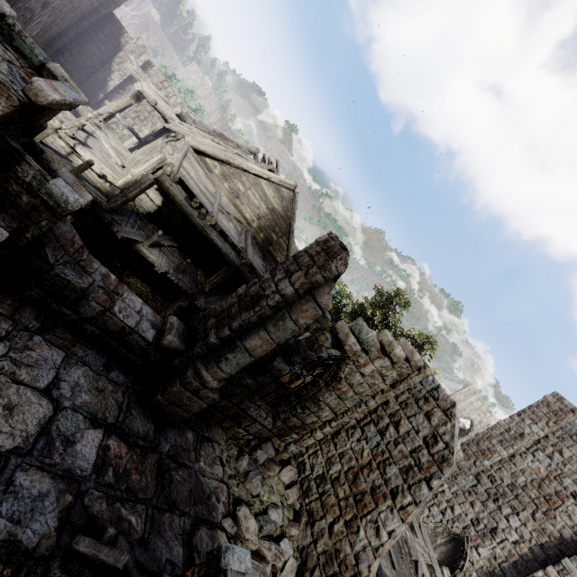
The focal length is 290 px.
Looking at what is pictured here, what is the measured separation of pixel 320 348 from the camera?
793cm

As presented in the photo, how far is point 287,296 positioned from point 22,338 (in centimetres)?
457

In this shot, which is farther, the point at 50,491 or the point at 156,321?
the point at 156,321

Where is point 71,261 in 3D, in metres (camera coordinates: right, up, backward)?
(-4.00, 0.49, -5.33)

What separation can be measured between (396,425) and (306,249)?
595 cm

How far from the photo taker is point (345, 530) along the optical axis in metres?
7.43

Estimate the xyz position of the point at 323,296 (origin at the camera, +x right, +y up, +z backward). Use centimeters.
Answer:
(73, -16, -610)

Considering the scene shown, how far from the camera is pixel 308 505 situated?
8266mm

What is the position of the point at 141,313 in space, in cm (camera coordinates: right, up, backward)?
(-320, -54, -630)

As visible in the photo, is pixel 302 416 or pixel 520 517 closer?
pixel 302 416

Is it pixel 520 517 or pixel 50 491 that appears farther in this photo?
pixel 520 517

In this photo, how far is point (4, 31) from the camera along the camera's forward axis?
12.8 feet

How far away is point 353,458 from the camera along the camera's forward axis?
28.0 ft

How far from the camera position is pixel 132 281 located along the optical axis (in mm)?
12305

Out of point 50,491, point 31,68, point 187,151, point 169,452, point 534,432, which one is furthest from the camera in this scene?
point 534,432

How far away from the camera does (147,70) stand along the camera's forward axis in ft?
75.7

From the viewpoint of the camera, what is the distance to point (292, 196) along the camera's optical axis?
14.0 metres

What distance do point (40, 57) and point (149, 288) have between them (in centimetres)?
1035

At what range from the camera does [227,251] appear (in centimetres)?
1191

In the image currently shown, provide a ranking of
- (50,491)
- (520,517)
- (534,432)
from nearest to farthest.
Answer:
1. (50,491)
2. (520,517)
3. (534,432)

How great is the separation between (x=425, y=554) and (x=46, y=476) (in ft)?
52.2

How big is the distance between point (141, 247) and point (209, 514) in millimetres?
8504

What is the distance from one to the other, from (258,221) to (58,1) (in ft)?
54.6
